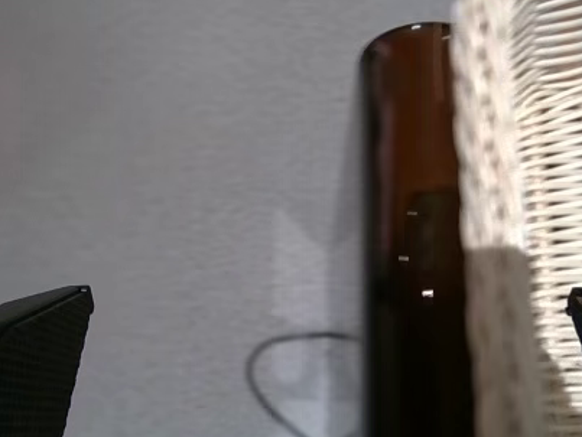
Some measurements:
Estimate the camera's range to the spot at pixel 338,318. Give it in centimetres.
Looks like 55.9 cm.
Estimate the camera's range to the spot at pixel 234,212. Give it in centimetres.
Looks like 60.6 cm.
Estimate the camera's range to the spot at pixel 26,364. Give it in centimetres.
Looks like 8.4 cm.
Estimate the camera's range to the spot at pixel 169,319. Give it in centimetres.
Looks like 58.4 cm.
